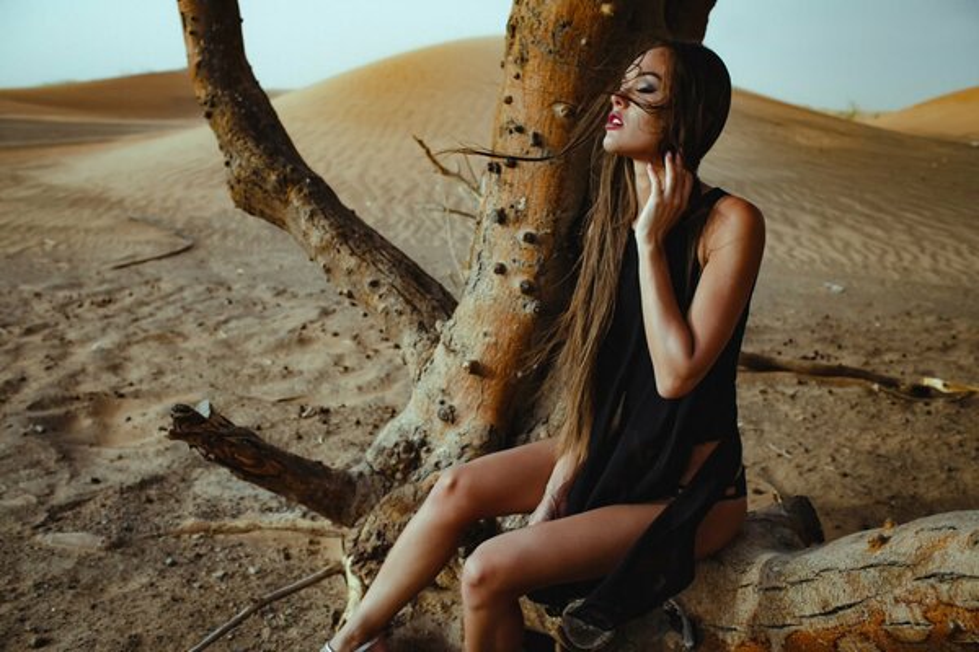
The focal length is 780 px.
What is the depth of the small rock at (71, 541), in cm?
295.3
